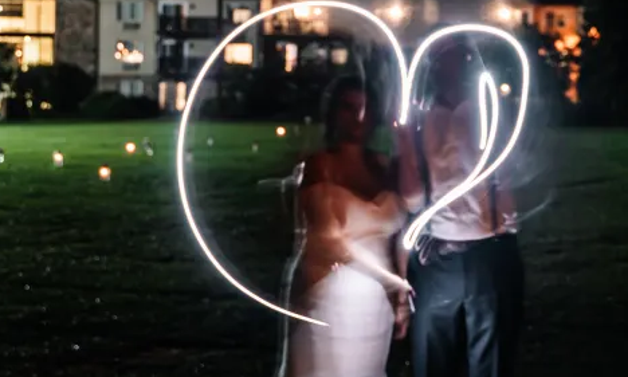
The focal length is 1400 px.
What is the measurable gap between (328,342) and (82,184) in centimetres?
2298

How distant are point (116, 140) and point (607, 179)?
19.4 m

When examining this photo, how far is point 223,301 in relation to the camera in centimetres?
1422

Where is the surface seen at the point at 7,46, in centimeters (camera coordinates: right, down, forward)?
(-1427, -664, 6576)

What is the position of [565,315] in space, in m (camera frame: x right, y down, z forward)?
(2.43, 1.23, 13.52)

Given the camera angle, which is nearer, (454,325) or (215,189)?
(454,325)

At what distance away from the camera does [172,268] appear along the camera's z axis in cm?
1659

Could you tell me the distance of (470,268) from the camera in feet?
22.4

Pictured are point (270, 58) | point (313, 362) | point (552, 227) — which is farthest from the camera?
point (270, 58)

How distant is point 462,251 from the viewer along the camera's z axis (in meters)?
6.81

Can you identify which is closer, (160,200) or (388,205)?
(388,205)

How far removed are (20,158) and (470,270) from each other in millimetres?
30758

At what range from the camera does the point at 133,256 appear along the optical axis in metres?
17.6

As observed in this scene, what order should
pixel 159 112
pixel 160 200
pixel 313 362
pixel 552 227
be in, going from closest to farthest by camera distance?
1. pixel 313 362
2. pixel 552 227
3. pixel 160 200
4. pixel 159 112

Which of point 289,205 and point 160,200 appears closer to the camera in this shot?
point 289,205

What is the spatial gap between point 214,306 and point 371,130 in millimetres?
8032

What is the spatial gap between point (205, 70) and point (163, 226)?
47.6 ft

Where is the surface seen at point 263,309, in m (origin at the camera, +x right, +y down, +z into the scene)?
(-0.49, 1.18, 13.86)

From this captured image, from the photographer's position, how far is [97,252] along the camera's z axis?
17.9m

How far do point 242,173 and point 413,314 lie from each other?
986 inches

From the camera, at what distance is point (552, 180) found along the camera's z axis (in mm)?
31517

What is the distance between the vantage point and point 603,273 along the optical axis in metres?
16.5

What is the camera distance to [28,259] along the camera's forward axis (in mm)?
17233
